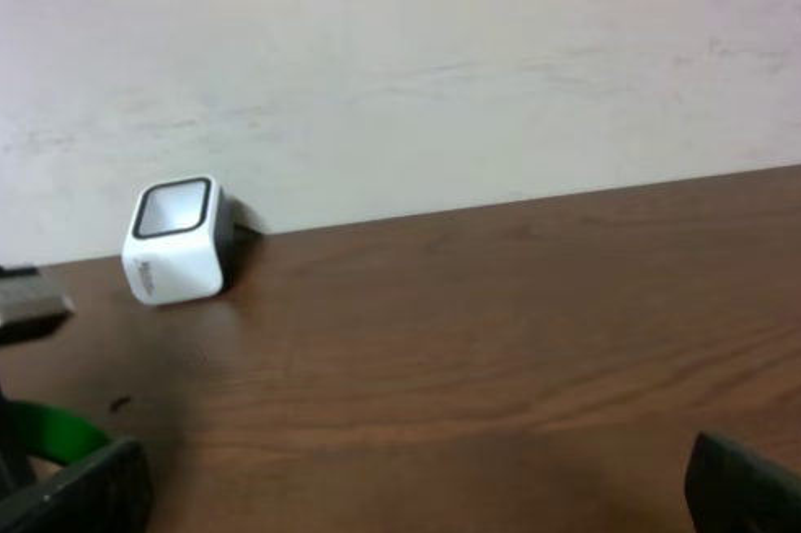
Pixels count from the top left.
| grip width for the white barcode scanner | 10.1 centimetres |
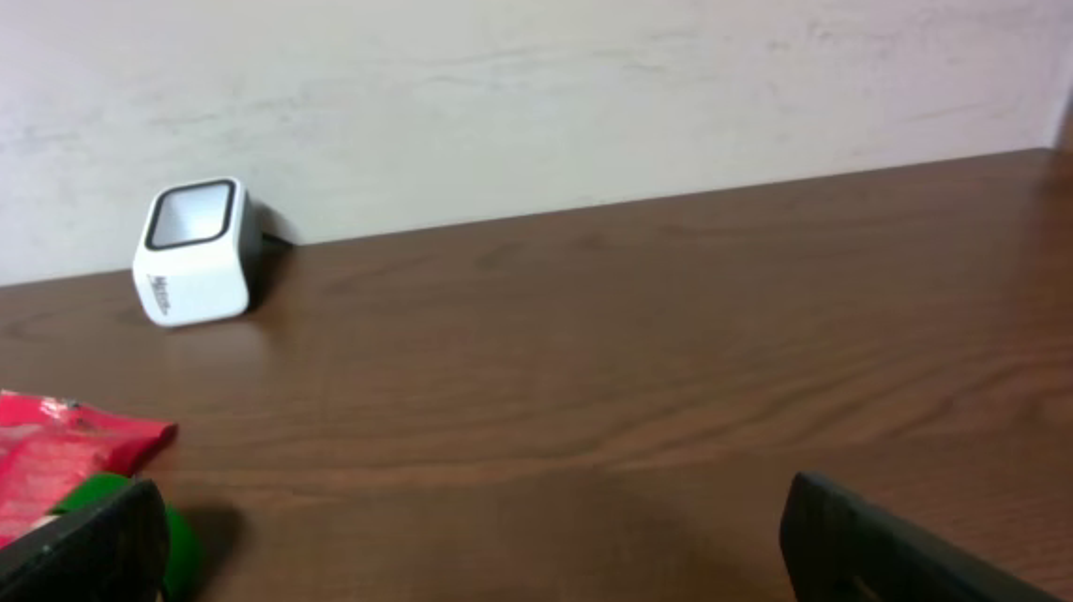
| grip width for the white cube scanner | 10.2 centimetres |
